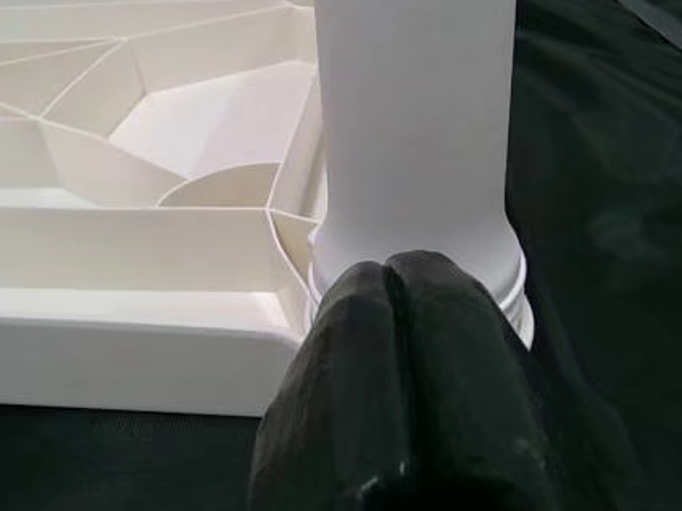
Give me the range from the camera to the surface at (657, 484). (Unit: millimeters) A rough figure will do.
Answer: 157
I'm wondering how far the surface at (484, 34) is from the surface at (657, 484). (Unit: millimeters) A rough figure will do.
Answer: 116
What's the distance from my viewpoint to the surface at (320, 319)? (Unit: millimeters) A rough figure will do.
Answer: 76
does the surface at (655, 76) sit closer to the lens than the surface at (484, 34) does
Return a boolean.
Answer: False
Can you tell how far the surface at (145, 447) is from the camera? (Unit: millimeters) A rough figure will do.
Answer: 168
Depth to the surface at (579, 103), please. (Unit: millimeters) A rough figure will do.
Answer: 330
